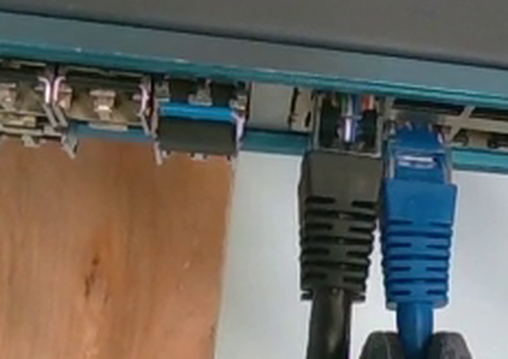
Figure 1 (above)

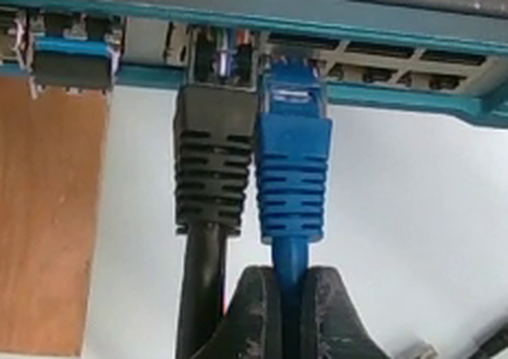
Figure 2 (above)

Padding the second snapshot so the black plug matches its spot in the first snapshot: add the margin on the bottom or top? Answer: Top
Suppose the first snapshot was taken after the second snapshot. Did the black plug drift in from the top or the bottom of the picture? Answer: The top
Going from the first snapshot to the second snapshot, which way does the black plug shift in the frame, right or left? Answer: Left
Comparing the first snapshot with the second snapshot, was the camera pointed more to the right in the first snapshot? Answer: No
